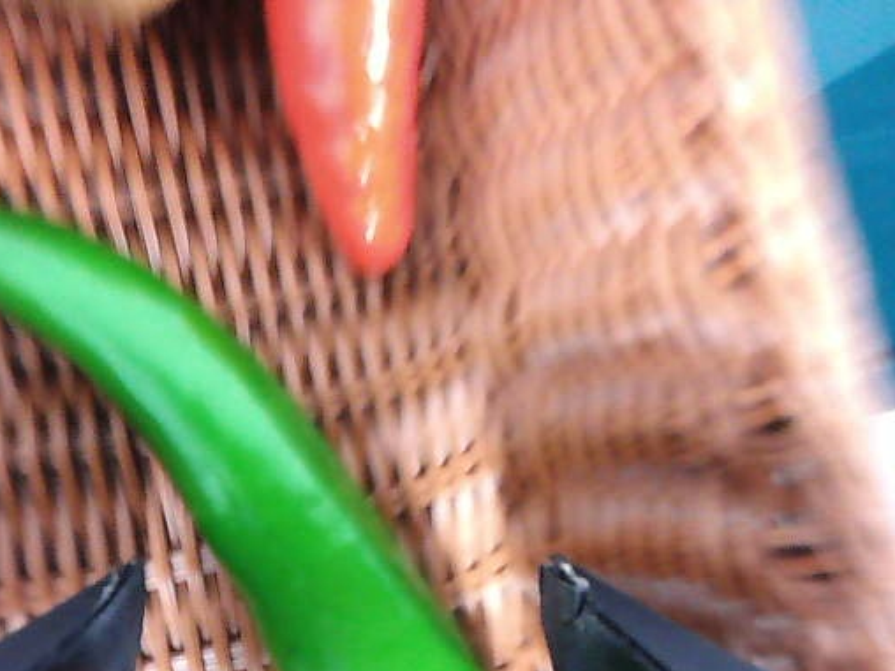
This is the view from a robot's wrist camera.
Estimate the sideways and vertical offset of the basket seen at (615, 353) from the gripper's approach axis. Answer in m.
0.04 meters right / 0.04 meters up
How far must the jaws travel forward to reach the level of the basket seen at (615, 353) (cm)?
2 centimeters
